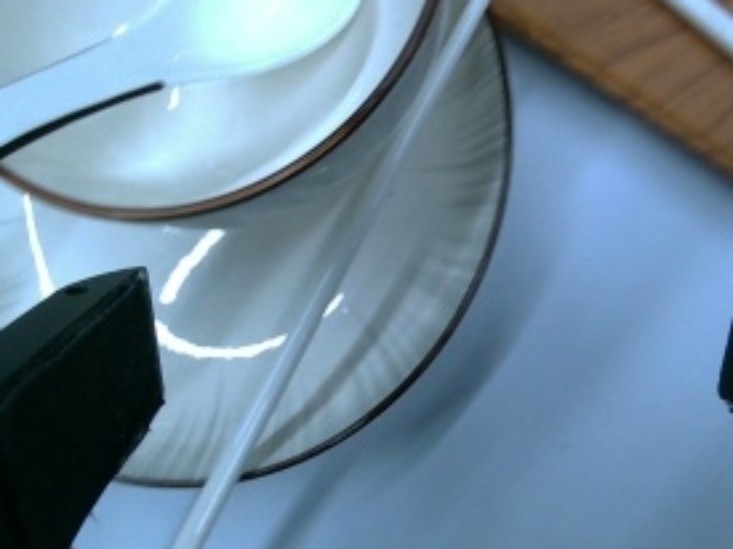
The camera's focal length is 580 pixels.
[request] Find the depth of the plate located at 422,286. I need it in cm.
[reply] 15.7 cm.
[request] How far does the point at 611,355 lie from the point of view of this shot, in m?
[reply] 0.159 m.
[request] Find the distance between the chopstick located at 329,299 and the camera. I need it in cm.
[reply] 17.2 cm.
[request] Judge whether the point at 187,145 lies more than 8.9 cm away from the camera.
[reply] Yes.
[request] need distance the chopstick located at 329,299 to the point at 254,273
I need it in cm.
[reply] 2.5 cm.
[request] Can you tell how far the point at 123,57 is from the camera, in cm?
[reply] 13.3 cm.
